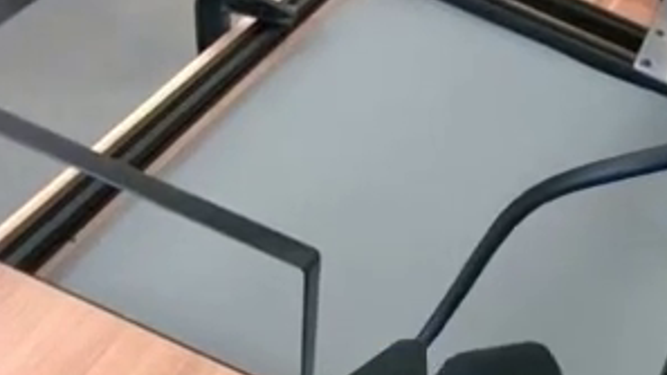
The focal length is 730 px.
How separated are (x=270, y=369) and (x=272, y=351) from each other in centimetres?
1.3

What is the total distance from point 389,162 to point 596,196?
0.546ft

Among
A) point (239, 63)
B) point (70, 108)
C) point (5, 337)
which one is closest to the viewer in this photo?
point (5, 337)

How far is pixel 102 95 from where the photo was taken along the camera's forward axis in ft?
5.764

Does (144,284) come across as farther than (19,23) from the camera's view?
No

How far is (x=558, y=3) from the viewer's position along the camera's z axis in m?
0.703

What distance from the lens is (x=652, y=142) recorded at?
59.6 cm

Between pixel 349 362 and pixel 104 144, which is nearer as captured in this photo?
pixel 349 362

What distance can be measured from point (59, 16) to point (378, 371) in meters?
1.981

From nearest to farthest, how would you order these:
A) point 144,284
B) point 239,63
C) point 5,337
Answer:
point 5,337
point 144,284
point 239,63

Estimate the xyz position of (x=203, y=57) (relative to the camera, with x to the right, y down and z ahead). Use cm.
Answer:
(-10.1, -10.5, 63.8)

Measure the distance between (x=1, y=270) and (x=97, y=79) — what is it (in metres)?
1.409

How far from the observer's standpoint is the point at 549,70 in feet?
2.131

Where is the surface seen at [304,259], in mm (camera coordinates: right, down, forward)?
(-10, 28, 290)

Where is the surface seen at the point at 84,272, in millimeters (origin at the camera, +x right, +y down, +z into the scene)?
(-157, 57, 510)

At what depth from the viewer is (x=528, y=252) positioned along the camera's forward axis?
52.0 centimetres

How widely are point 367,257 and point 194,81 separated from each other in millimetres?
196

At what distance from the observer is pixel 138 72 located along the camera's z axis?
1810 millimetres

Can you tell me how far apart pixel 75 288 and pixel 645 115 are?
47.2cm

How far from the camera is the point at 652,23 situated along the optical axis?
67.5cm

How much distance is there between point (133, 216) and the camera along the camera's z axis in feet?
1.771

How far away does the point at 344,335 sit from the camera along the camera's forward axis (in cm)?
47.9

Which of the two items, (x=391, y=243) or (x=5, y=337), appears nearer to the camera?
(x=5, y=337)
